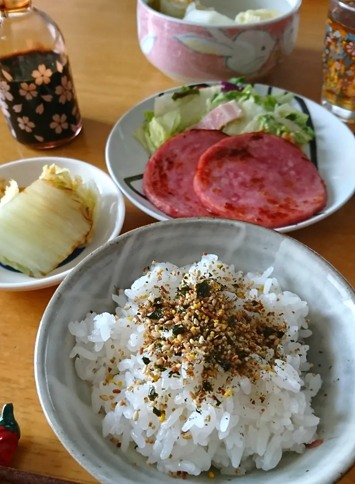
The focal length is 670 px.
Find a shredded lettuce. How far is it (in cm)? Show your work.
Pixel: (215, 96)
Endpoints: (144, 115), (307, 115)
Size in pixels = 307 - 144 = 163 px
Real size ≈ 11.3 cm
Depth = focal length · real size / size in pixels = 670 · 11.3 / 163 = 46.4 cm
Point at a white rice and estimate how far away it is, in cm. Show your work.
Pixel: (210, 425)
Endpoints: (72, 351), (318, 419)
Size in pixels = √((318 - 72)² + (419 - 351)²) = 255 px
Real size ≈ 12.0 cm
Depth = focal length · real size / size in pixels = 670 · 12.0 / 255 = 31.5 cm
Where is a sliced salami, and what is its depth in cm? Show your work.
Pixel: (259, 181)
Endpoints: (196, 168), (325, 193)
Size in pixels = √((325 - 196)² + (193 - 168)²) = 131 px
Real size ≈ 8.1 cm
Depth = focal length · real size / size in pixels = 670 · 8.1 / 131 = 41.4 cm
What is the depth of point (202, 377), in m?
0.315
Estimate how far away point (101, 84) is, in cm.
52.3
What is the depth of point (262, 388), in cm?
31.7
